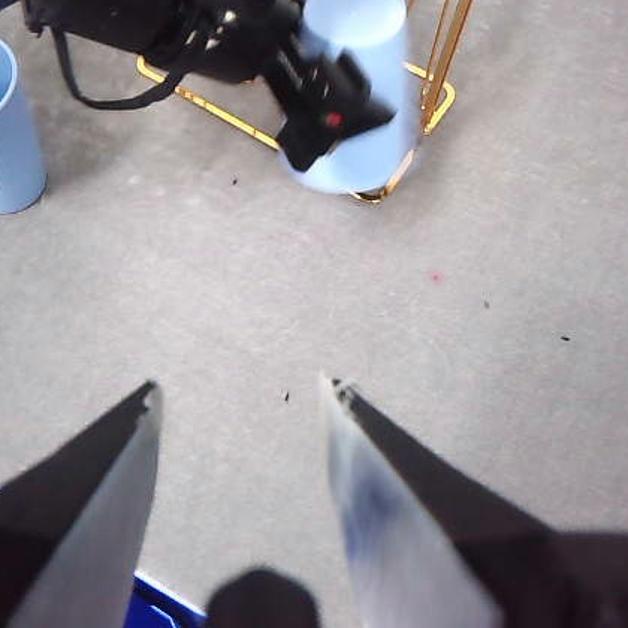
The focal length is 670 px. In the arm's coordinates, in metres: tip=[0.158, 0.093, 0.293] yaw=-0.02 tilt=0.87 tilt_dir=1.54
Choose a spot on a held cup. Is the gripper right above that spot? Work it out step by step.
Held cup: at (386, 71)
Spot straight below the gripper: (237, 552)
Gap right in the picture ≈ 0.070 m
Gap up in the picture ≈ 0.216 m
Picture right, in the arm's axes = (cos(yaw), sin(yaw)) = (cos(-0.02), sin(-0.02)) = (1.000, -0.020)
Picture up, in the arm's axes = (-sin(yaw), cos(yaw)) = (0.020, 1.000)
Move = gap right × picture right + gap up × picture up = 0.070 × (1.000, -0.020) + 0.216 × (0.020, 1.000) = (0.074, 0.215) m
Target = tip + move = (0.158, 0.093) + (0.074, 0.215) = (0.232, 0.308) m
Length of the move = √(0.074² + 0.215²) = 0.227 m
Lined up (within 0.02 m)? 0.227 ≥ 0.02, so no
